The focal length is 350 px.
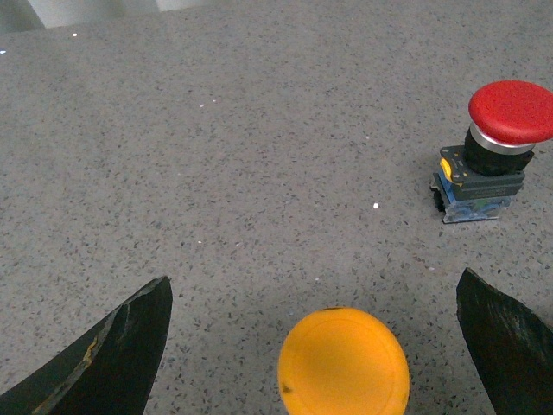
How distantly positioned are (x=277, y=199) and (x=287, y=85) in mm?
127

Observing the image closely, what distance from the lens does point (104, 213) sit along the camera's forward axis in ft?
0.779

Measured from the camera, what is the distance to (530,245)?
191 mm

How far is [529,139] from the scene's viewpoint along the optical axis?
146 millimetres

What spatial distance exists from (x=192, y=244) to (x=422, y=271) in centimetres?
13.6

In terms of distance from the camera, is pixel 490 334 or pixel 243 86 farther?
pixel 243 86

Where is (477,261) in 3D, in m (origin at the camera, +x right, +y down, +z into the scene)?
(0.111, 0.027, 0.189)

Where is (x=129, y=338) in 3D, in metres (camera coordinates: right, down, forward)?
(-0.032, 0.028, 0.075)

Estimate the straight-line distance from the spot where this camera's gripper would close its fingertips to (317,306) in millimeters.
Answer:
87

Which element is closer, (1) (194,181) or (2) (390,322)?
(2) (390,322)

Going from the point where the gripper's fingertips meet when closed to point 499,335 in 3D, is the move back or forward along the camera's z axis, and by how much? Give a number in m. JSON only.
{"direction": "back", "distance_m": 0.020}

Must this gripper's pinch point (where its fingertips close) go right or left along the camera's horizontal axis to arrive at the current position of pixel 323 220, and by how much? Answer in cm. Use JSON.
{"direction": "right", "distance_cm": 2.1}

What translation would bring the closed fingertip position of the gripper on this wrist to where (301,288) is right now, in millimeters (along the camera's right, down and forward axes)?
(5, 20, 89)

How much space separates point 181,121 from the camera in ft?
0.942

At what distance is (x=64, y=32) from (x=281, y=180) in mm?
370

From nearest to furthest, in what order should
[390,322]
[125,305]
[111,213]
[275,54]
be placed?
[125,305]
[390,322]
[111,213]
[275,54]

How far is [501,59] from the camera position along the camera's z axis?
0.291 meters

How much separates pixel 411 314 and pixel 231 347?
9.4cm

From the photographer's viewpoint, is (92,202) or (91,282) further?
(92,202)

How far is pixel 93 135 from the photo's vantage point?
11.42 inches

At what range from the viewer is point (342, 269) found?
0.194m

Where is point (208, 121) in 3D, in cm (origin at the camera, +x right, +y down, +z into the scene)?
(-5.6, -7.5, 28.3)

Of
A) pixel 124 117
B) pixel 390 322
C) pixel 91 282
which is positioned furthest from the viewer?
pixel 124 117

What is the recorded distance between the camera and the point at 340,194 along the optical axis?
0.739 ft

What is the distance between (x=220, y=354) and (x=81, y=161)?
196mm

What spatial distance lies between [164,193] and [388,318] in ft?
0.544

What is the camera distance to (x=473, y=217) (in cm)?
20.0
